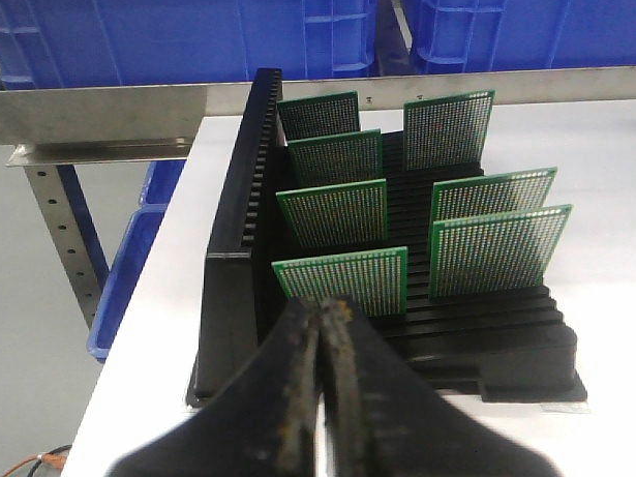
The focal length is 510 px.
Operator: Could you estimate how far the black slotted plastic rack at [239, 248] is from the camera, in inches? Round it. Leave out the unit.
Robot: 9
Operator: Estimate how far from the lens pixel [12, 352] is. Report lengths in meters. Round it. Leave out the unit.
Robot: 1.29
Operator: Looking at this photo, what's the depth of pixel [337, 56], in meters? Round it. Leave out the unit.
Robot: 0.55
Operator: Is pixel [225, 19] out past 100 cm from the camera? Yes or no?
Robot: No.
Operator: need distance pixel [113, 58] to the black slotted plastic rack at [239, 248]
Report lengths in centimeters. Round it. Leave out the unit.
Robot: 41
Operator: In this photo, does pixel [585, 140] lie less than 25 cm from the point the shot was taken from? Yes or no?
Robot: No.
